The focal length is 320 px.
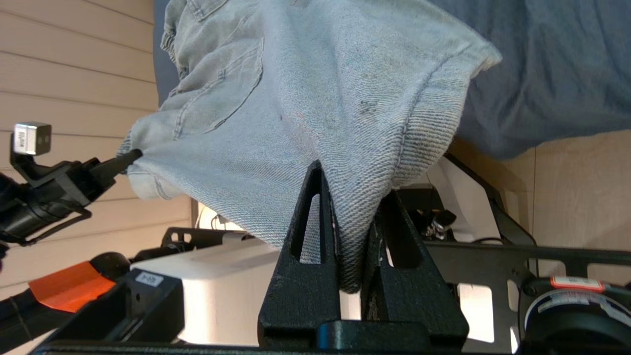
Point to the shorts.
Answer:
(321, 88)

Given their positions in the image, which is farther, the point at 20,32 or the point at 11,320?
the point at 20,32

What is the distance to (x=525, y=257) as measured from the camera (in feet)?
1.092

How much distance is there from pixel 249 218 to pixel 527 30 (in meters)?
0.295

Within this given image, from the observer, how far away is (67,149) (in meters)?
1.102

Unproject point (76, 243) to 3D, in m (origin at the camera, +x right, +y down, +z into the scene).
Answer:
(-0.905, 0.245, 1.174)

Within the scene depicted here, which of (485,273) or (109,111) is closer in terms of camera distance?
(485,273)

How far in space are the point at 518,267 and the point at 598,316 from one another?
0.088 m

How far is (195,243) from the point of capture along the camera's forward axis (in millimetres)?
669

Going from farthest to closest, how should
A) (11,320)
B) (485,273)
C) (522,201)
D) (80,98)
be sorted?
(80,98), (522,201), (11,320), (485,273)

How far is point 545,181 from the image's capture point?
0.786 meters

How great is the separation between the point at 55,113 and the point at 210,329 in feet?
3.885

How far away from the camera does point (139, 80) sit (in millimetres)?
1292

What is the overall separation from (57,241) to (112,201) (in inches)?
8.92

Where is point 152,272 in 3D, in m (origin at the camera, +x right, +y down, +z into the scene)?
(-0.155, 0.088, 0.295)

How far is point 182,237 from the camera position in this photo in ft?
2.305

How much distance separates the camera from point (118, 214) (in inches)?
51.30

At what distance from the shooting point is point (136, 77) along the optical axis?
128.4cm
